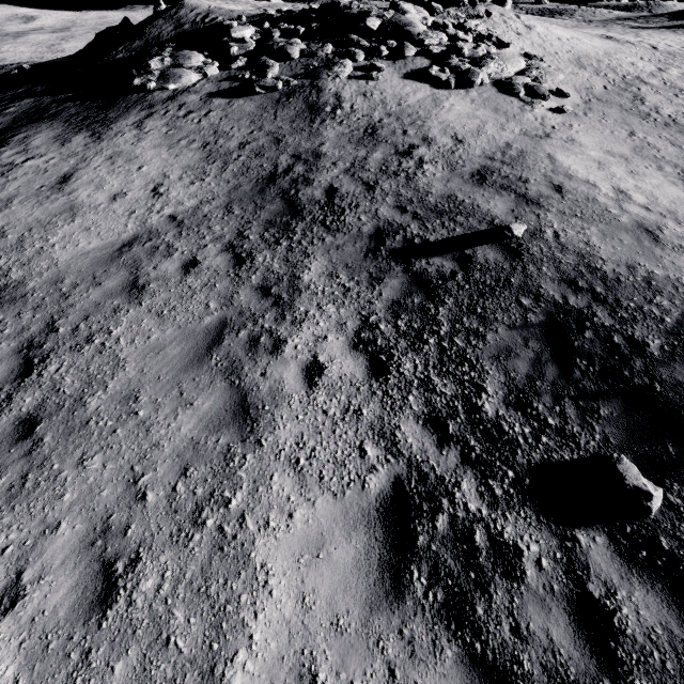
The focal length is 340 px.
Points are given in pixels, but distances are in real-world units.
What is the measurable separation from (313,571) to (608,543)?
3.19 metres

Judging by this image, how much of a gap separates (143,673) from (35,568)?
1.73 m

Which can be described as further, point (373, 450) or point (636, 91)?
point (636, 91)

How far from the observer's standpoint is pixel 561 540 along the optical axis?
3756mm

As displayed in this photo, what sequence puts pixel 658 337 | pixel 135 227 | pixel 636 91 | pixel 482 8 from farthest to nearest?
pixel 482 8 > pixel 636 91 > pixel 135 227 > pixel 658 337

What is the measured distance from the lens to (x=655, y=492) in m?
3.87

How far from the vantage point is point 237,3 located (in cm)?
2806

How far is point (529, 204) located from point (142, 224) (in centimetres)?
957

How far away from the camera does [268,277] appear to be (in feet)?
23.1

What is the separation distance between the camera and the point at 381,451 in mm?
4402

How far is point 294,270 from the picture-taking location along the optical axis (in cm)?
711

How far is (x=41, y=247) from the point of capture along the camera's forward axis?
7.99 metres

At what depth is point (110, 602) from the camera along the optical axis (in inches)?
133

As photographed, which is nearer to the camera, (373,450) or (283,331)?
(373,450)

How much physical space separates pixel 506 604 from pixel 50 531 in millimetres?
4976

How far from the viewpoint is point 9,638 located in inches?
127

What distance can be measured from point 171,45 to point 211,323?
17.7 metres

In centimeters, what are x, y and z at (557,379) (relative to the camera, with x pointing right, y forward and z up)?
(330, 525, -58)

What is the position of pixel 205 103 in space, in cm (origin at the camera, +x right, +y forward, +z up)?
(-510, 1281, 895)

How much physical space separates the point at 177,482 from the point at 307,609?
6.82ft

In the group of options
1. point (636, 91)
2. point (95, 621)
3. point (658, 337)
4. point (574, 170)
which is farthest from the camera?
point (636, 91)

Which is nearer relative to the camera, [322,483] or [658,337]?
[322,483]

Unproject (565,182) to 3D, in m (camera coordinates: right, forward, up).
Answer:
(5.94, 9.08, 4.24)
